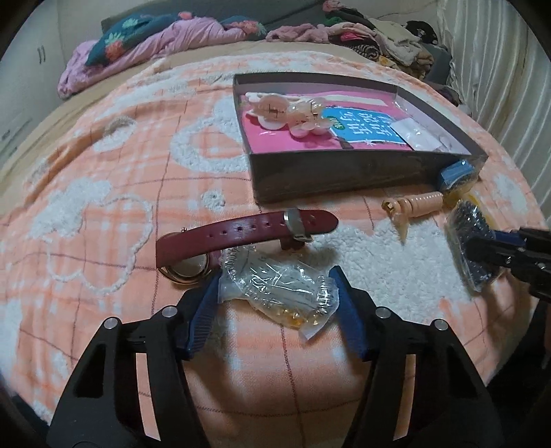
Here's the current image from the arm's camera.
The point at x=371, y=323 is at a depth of 2.7 inches.
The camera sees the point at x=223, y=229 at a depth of 3.9 inches.
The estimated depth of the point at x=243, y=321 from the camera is 4.1 inches.
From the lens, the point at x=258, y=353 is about 3.7 inches away.
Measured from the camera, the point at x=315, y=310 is 3.6 inches away.
